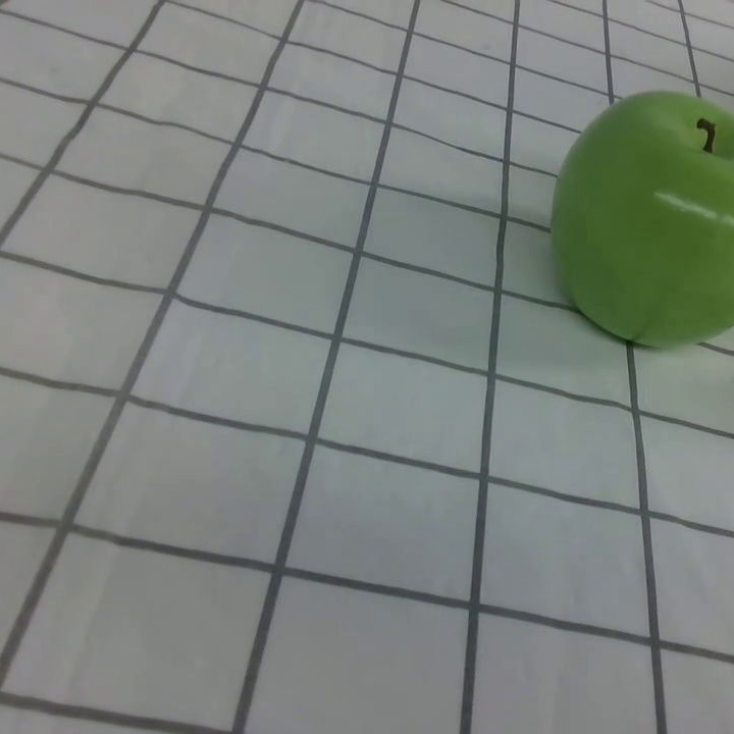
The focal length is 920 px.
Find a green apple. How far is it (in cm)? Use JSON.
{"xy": [676, 200], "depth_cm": 26.5}
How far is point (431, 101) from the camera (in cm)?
37.6
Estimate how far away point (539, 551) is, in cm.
24.1
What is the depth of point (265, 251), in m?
0.286
